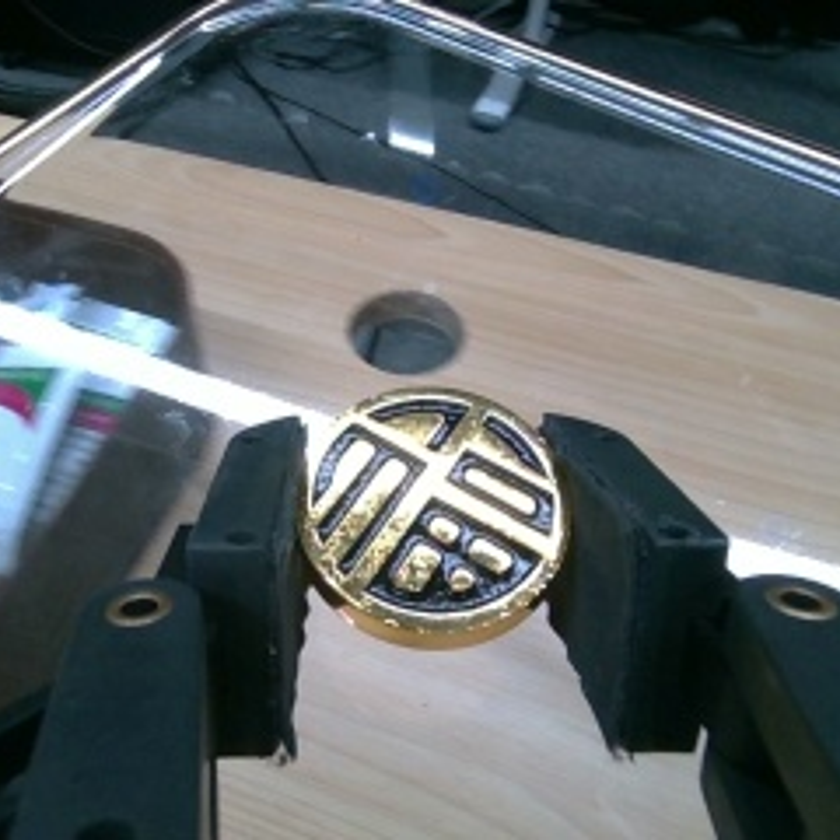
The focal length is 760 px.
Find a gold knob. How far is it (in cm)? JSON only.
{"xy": [435, 523], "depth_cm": 8.6}
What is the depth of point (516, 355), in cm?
32.0
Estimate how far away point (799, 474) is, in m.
0.285
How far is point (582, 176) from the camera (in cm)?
143.6
